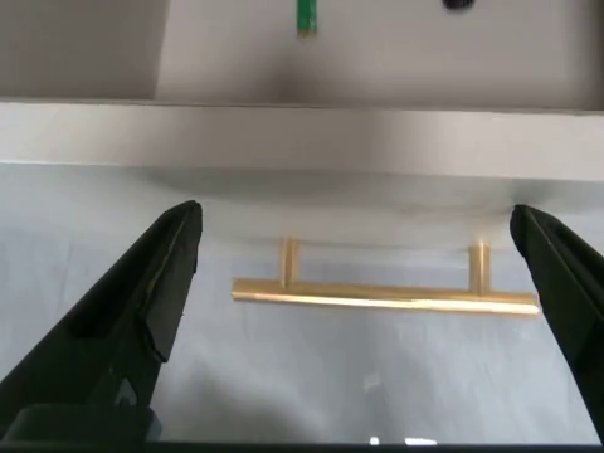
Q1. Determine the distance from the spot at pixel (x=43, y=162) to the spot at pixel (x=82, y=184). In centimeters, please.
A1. 1.6

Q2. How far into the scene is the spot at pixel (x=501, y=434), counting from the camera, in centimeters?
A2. 25.8

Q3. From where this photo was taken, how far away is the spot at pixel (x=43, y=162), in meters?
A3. 0.127

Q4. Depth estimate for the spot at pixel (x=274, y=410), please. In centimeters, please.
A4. 27.5

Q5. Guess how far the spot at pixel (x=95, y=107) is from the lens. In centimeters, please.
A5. 12.6

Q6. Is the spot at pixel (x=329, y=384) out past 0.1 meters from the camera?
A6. yes

